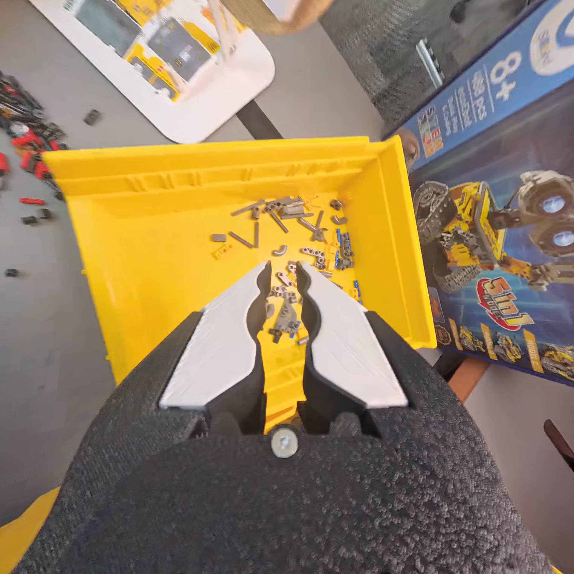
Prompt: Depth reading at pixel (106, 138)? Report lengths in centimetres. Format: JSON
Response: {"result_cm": 24.6}

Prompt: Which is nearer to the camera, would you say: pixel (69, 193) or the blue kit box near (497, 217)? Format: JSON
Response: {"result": "pixel (69, 193)"}

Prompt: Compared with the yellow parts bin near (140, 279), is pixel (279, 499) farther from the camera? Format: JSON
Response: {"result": false}

